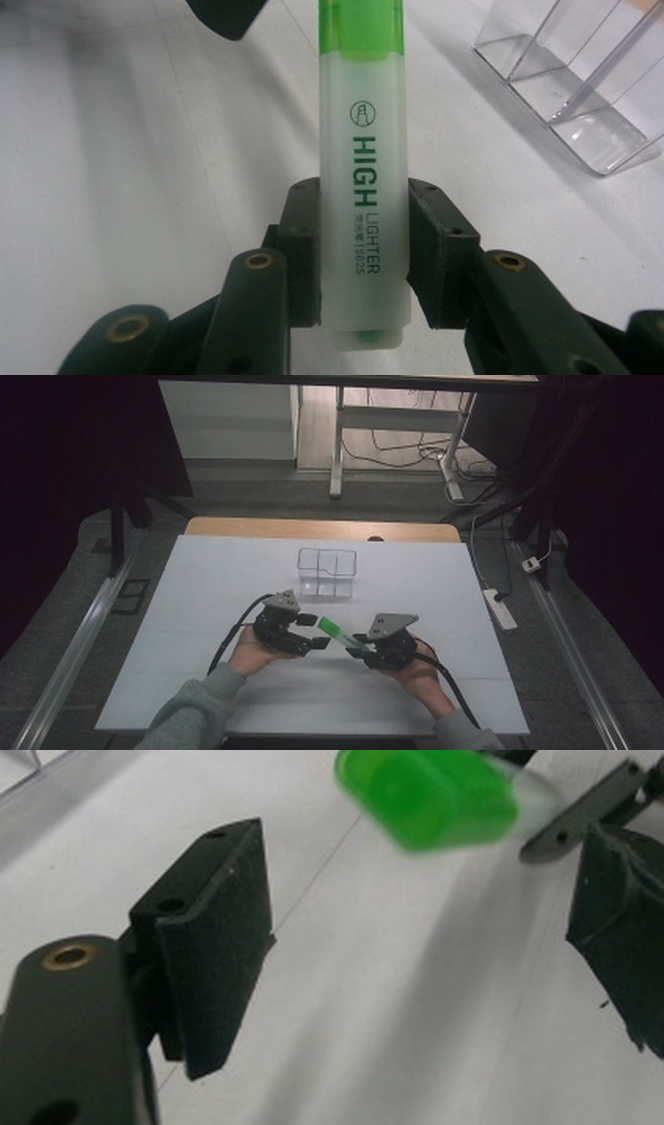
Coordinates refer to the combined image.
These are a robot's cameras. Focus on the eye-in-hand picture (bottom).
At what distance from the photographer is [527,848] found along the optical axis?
14.7 cm

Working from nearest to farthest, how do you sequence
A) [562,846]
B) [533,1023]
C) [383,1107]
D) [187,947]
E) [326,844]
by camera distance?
[187,947] → [562,846] → [383,1107] → [533,1023] → [326,844]

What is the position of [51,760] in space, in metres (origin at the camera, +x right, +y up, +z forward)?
(-0.108, 0.069, 0.208)

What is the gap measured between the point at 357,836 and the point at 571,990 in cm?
10.7

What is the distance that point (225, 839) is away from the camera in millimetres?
99

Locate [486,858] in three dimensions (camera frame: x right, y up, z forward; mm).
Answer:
(69, 35, 224)

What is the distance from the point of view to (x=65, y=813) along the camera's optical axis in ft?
0.656

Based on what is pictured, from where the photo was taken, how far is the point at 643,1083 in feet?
0.602

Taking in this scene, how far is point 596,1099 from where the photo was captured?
177 mm

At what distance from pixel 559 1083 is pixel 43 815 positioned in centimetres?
21.0

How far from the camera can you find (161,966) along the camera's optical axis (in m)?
0.080

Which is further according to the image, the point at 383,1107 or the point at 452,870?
the point at 452,870

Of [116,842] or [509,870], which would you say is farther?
[509,870]

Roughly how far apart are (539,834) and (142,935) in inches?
4.40

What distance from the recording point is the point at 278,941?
0.188 m

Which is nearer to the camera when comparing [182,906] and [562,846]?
[182,906]

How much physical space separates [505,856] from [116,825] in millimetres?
161

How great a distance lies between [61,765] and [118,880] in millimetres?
60

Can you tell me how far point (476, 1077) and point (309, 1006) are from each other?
0.062 m

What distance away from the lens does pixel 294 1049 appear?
0.560 feet

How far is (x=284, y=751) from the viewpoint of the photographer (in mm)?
234

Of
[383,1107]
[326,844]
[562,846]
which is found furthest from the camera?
[326,844]

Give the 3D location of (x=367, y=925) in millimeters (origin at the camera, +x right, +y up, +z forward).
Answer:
(14, 5, 197)
